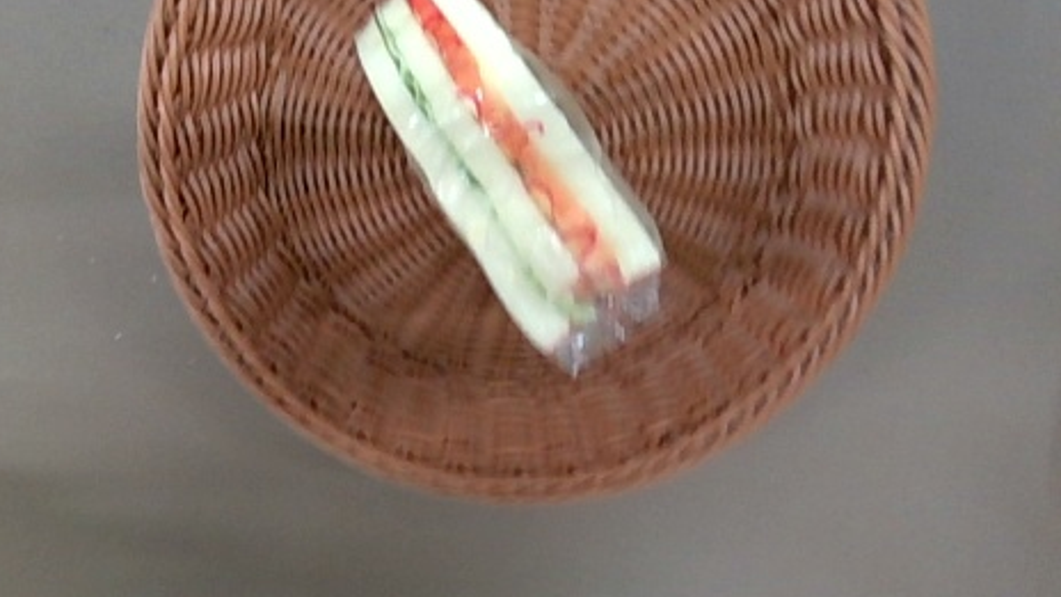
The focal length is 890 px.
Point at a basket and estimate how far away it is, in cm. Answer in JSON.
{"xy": [254, 346], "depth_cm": 36.9}
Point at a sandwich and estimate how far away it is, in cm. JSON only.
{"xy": [508, 152], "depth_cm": 29.2}
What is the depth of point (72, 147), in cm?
38.8
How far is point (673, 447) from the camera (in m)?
0.375
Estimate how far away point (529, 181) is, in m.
0.286
